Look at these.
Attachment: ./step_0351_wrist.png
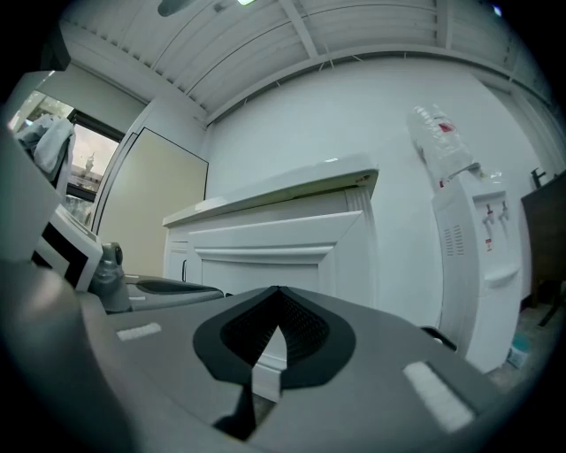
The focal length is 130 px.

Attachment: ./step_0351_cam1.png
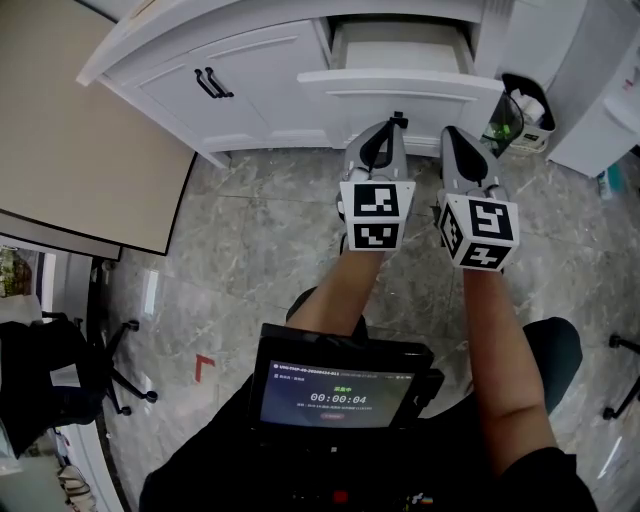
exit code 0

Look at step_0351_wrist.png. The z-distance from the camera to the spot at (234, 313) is 6cm.
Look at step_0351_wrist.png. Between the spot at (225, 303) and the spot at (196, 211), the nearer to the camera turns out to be the spot at (225, 303).
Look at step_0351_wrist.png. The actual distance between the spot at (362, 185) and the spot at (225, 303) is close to 31cm.
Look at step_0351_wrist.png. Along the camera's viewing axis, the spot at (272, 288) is 10cm out.
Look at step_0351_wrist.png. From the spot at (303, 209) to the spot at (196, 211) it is 40cm.
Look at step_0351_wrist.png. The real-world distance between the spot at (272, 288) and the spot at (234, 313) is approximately 4cm.
